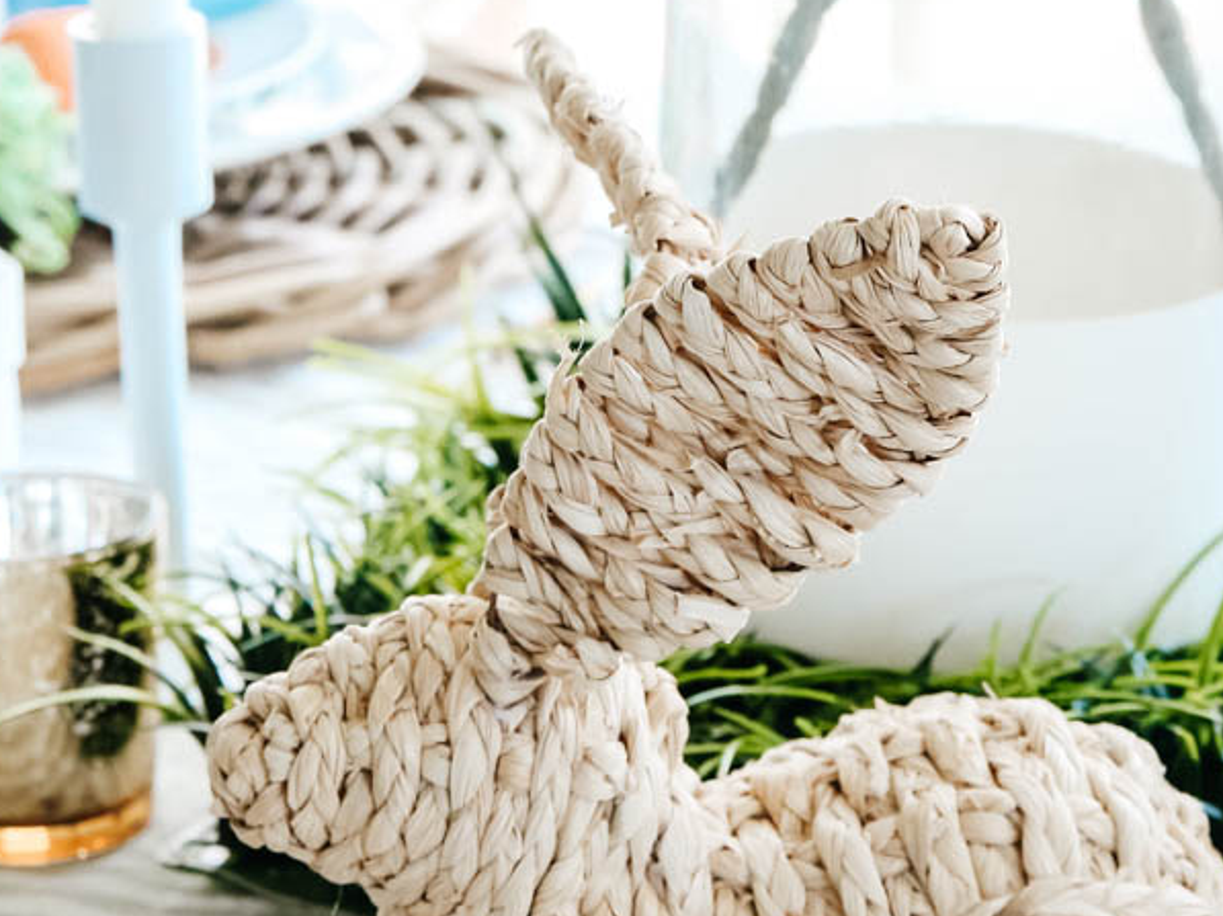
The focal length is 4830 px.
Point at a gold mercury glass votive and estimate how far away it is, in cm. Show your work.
Location: (31, 662)
Edge pixels: (29, 472), (31, 863)
Size in the image = sqrt((31 - 29)^2 + (863 - 472)^2) = 391 px
Real size ≈ 7.6 cm
Depth = focal length * real size / size in the image = 4830 * 7.6 / 391 = 93.9 cm
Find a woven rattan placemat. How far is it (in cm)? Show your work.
Location: (332, 232)
Edge pixels: (25, 373), (554, 146)
Size in the image = sqrt((554 - 25)^2 + (373 - 146)^2) = 576 px
Real size ≈ 14.2 cm
Depth = focal length * real size / size in the image = 4830 * 14.2 / 576 = 119.1 cm
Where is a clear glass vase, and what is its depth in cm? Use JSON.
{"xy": [1023, 72], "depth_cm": 94.7}
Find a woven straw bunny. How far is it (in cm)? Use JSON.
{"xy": [767, 914], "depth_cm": 80.2}
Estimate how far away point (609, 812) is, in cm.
79.1
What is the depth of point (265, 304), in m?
1.152
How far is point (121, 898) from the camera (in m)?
0.936
